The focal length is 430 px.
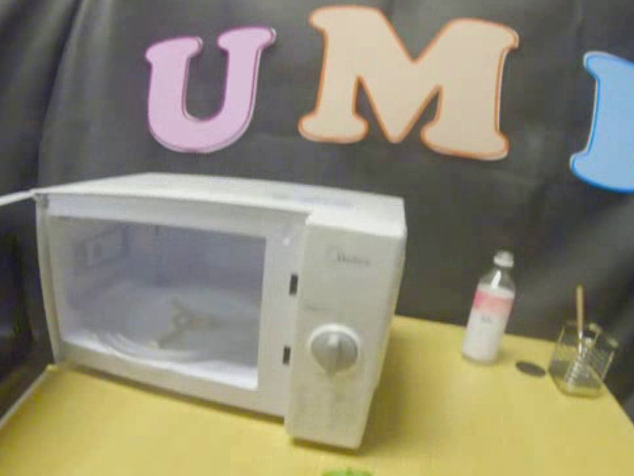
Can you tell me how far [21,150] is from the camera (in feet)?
2.644

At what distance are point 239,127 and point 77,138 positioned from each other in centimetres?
41.8

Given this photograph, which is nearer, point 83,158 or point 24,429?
point 24,429

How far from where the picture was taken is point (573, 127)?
0.615 m

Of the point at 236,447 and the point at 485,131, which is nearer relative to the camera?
the point at 236,447

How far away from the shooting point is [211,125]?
77.4 cm

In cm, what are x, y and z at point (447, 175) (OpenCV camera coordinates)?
(21.8, -12.9, 68.9)

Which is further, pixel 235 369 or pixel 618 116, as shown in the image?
pixel 618 116

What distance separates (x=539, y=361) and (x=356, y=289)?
498 mm

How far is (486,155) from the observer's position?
666 mm

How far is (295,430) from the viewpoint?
15.03 inches

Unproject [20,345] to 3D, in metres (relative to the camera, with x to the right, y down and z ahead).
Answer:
(-0.367, 0.123, 0.405)

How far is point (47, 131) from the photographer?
2.838 feet

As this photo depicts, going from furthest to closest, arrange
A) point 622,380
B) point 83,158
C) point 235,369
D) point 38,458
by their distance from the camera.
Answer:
point 83,158 > point 622,380 > point 235,369 > point 38,458

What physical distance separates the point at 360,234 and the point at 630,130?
622mm

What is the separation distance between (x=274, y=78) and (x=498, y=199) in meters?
0.466

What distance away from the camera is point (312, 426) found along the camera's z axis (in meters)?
0.376

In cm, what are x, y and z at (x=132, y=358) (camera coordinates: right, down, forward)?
(-22.7, 15.5, 45.5)

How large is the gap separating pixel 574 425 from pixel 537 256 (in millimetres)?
344

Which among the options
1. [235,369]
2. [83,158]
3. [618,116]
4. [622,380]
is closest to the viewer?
[235,369]

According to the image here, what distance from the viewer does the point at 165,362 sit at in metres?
0.458

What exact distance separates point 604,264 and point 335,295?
0.585 metres

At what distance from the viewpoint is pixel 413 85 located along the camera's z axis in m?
0.673
